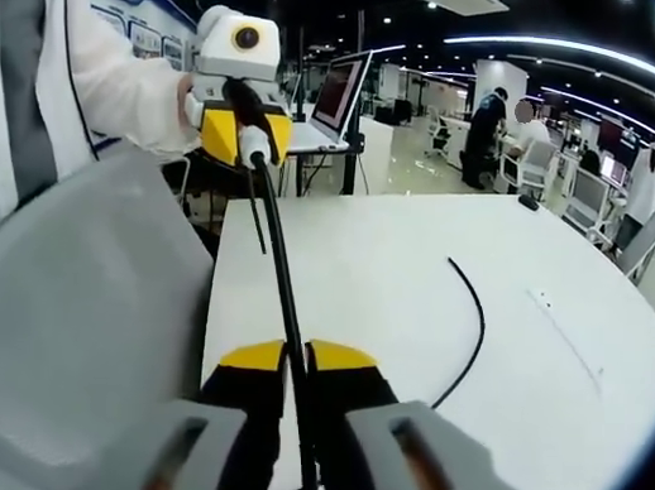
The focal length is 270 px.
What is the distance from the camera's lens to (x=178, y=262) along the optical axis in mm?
350

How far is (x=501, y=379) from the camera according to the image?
0.887 feet

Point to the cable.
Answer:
(283, 284)

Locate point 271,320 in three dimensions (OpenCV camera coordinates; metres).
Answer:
(-0.075, 0.104, 0.349)

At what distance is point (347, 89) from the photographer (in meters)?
0.585

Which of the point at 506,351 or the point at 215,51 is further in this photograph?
the point at 506,351

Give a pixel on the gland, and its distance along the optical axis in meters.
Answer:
(254, 148), 0.146 meters

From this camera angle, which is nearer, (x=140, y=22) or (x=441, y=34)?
(x=140, y=22)

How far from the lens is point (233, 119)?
163mm

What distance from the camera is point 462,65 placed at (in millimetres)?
4485

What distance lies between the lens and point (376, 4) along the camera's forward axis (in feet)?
1.312

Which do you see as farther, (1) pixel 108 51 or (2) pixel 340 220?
(2) pixel 340 220

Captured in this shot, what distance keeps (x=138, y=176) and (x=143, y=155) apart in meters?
0.037

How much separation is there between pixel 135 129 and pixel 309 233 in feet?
1.245

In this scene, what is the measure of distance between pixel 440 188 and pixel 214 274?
3.140 metres

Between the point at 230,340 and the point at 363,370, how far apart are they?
0.275m

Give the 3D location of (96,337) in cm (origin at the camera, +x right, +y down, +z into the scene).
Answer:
(-22.5, 10.1, 17.9)

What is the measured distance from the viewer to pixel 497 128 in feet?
9.168

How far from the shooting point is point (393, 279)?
1.453 ft
